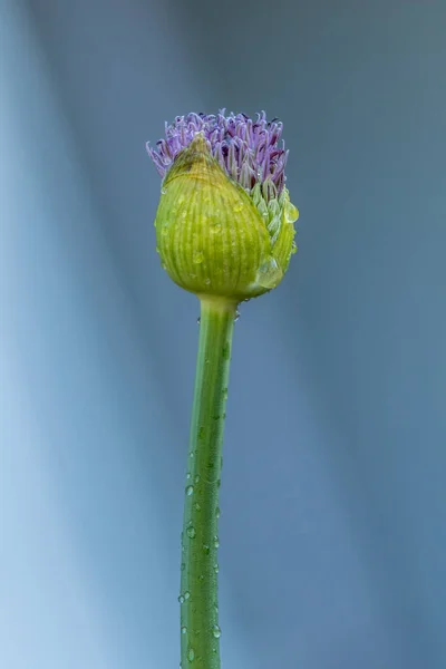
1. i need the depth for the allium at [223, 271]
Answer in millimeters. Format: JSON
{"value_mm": 257}
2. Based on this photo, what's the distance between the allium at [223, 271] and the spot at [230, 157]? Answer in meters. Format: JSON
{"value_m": 0.03}
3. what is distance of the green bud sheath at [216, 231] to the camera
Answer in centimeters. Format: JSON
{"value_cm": 25}
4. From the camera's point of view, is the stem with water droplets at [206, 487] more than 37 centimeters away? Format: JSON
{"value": false}
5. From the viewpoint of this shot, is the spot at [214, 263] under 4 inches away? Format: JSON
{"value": false}
